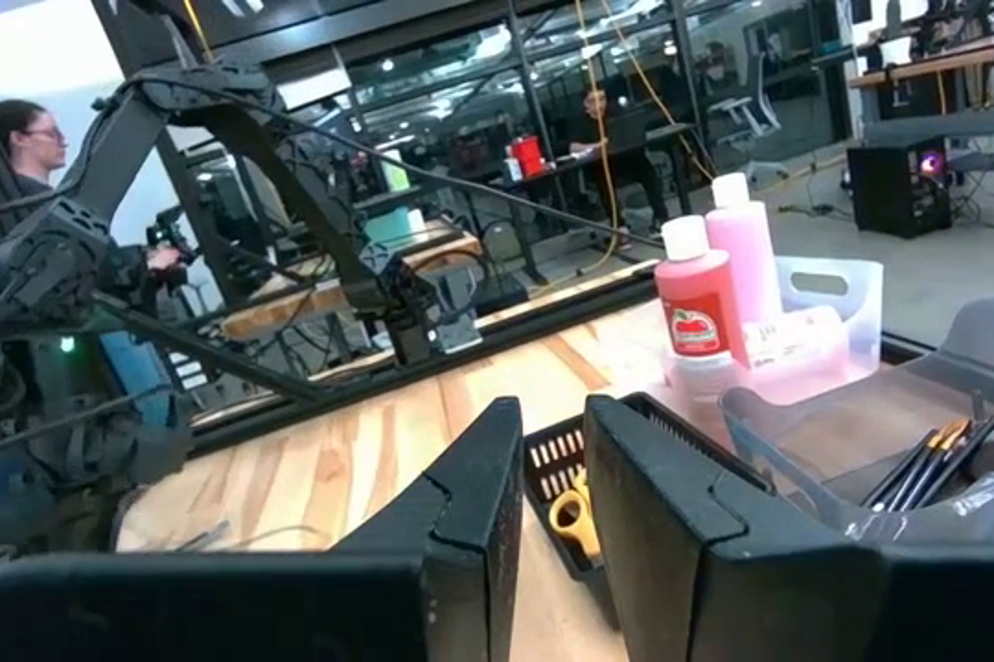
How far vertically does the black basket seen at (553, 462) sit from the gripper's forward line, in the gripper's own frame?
17.8 cm down.
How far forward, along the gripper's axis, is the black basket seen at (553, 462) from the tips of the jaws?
26.6 cm.
